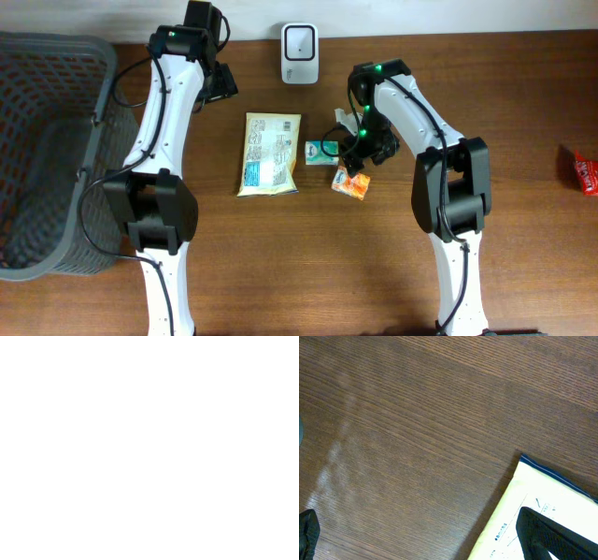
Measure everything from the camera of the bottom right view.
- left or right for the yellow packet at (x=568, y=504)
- The yellow packet at (x=568, y=504)? right.
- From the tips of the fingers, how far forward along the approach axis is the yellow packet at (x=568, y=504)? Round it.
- 0.08 metres along the approach axis.
